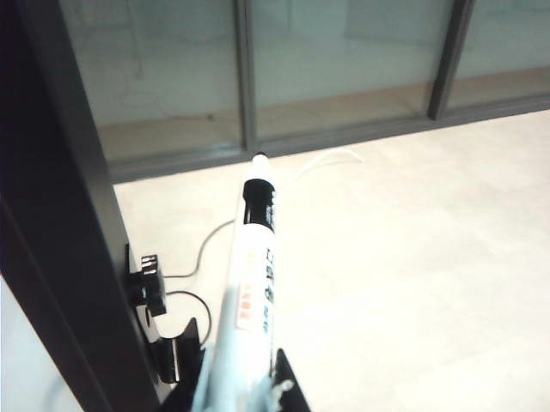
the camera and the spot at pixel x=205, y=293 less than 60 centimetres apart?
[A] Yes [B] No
[B]
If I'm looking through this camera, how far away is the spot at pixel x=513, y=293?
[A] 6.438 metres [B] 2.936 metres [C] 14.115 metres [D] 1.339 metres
[D]
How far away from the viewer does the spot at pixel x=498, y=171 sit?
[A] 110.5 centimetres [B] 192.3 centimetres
[B]
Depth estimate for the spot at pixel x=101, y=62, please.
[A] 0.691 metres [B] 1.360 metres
[B]
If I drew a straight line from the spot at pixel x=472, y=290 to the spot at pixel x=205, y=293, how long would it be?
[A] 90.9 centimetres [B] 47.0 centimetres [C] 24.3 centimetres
[A]
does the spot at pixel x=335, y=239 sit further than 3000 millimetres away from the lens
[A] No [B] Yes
[A]
